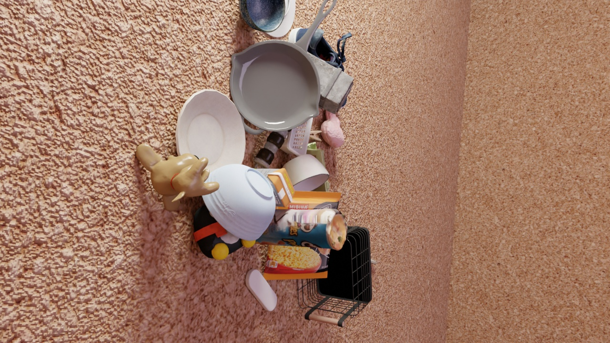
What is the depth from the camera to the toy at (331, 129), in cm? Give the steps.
Opposite edges: (326, 111), (337, 148)
Actual span across the line of sight ≈ 11.0 cm
Span in the image = √((337 − 326)² + (148 − 111)²) = 39 px
Focal length ≈ 440 px
Distance = focal length × actual span / span in the image = 440 × 11.0 / 39 = 124.1 cm
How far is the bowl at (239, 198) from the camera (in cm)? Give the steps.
Opposite edges: (241, 164), (241, 239)
Actual span across the line of sight ≈ 13.6 cm
Span in the image = 239 − 164 = 75 px
Distance = focal length × actual span / span in the image = 440 × 13.6 / 75 = 79.8 cm
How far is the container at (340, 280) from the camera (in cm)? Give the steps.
Opposite edges: (368, 231), (298, 305)
Actual span across the line of sight ≈ 26.3 cm
Span in the image = √((368 − 298)² + (305 − 231)²) = 102 px
Distance = focal length × actual span / span in the image = 440 × 26.3 / 102 = 113.5 cm
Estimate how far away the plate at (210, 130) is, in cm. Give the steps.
Opposite edges: (210, 89), (210, 171)
Actual span across the line of sight ≈ 15.6 cm
Span in the image = 171 − 89 = 82 px
Distance = focal length × actual span / span in the image = 440 × 15.6 / 82 = 83.7 cm
